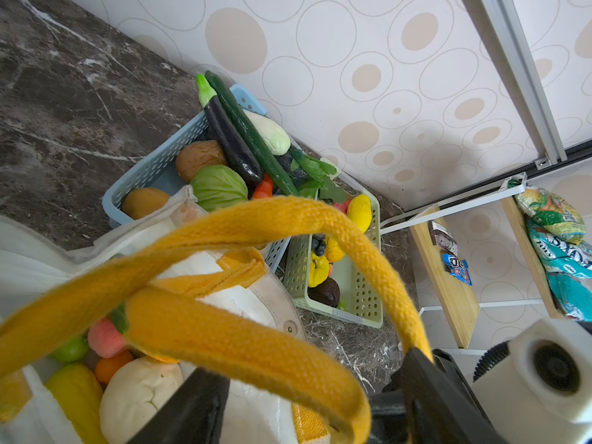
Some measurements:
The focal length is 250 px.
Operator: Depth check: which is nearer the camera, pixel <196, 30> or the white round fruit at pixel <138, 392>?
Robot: white round fruit at pixel <138, 392>
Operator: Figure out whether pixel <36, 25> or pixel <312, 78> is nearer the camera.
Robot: pixel <36, 25>
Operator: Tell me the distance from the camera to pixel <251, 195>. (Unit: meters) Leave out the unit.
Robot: 0.420
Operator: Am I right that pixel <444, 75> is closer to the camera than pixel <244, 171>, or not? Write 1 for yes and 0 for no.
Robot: 0
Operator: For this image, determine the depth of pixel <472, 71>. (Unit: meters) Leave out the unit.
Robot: 0.454
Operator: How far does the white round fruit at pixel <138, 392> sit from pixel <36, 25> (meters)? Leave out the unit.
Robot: 0.457
